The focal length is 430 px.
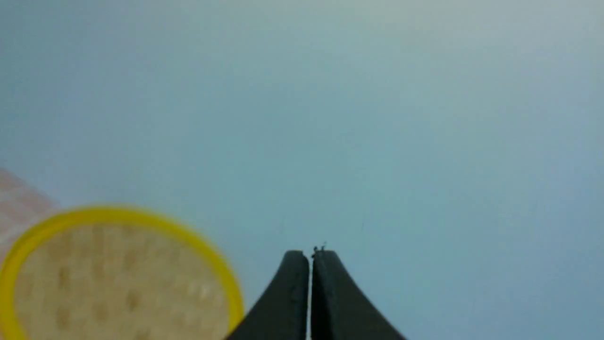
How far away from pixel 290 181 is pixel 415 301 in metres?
0.212

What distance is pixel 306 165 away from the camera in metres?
0.496

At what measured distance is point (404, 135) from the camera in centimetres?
48.4

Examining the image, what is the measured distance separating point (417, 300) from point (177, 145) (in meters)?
0.342

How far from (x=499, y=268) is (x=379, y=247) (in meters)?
0.144

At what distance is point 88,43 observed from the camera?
484mm

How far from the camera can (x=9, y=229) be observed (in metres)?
0.479

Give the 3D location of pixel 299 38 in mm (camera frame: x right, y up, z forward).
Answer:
(-5, 150, 470)

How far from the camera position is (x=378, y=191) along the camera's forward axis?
498mm

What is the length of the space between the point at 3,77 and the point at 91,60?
0.110 meters

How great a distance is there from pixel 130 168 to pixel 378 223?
30.2cm

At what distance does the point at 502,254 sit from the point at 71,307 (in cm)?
48.2

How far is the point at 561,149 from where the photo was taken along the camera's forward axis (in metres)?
0.475

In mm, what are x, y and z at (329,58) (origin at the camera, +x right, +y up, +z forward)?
(28, 129, 472)

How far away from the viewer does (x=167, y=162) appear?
505 millimetres

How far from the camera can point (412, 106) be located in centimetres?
47.7

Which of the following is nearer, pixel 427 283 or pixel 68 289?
pixel 68 289

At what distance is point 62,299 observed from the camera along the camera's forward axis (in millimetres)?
448

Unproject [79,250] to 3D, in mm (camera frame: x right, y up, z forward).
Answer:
(-248, -84, 474)
